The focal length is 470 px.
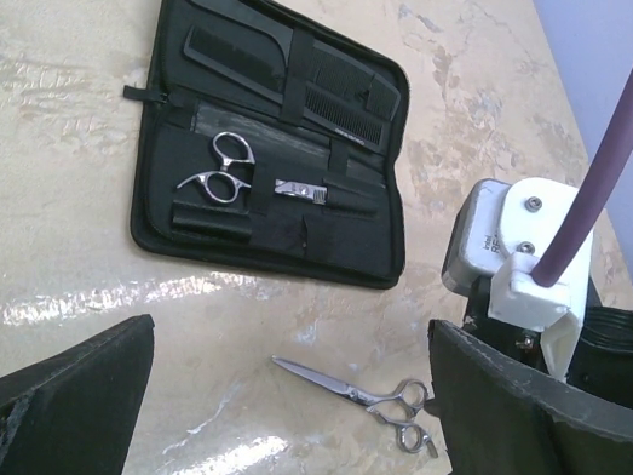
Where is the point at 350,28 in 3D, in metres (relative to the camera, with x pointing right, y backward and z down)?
(0.033, -0.465, -0.204)

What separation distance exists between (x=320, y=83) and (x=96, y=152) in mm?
185

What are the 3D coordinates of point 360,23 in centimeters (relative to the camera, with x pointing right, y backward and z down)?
(4.4, -47.6, -21.4)

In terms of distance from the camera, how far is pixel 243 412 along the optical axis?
0.299 meters

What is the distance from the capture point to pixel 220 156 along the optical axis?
327 mm

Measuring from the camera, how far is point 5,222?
25.5 centimetres

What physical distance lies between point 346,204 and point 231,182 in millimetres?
101

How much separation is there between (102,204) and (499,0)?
62.8 centimetres

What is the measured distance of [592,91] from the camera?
725mm

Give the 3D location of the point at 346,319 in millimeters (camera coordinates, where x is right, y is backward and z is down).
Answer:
(23, -365, 64)

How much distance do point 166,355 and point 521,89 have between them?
571 millimetres

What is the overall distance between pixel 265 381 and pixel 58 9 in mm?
278

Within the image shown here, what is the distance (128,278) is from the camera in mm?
283

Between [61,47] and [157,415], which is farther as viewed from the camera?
[61,47]

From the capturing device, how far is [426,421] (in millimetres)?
383

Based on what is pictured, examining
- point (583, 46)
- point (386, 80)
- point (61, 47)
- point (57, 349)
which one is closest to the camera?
point (57, 349)

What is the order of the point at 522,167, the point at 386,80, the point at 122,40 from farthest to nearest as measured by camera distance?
the point at 522,167, the point at 386,80, the point at 122,40

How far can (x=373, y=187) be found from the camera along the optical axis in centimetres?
41.2

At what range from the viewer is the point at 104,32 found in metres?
0.319

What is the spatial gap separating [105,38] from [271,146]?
0.132 m

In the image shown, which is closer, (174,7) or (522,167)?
(174,7)

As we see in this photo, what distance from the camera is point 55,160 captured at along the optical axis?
0.278 m
